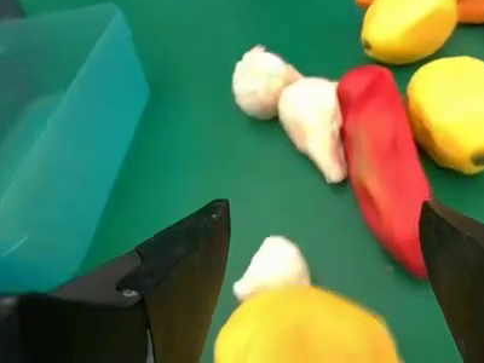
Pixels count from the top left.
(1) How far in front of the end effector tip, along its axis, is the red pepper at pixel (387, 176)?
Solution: 0.068 m
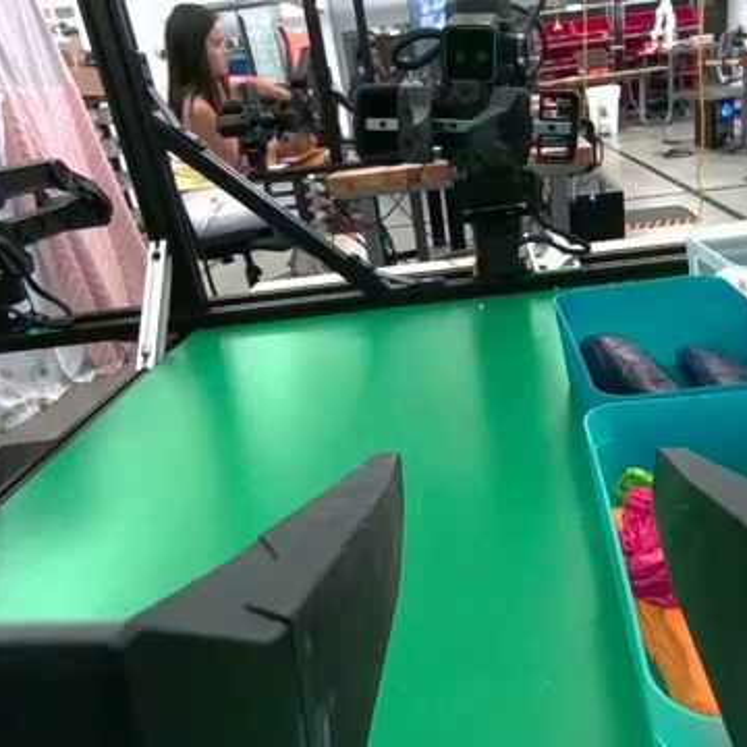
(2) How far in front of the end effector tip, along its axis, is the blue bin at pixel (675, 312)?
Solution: 0.406 m
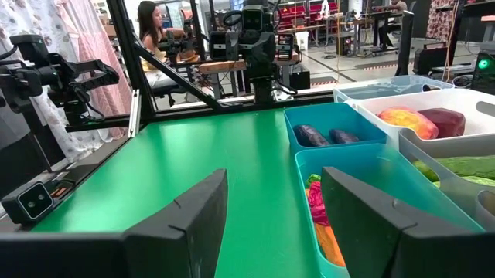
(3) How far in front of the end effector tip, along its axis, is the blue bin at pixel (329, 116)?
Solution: 0.405 m
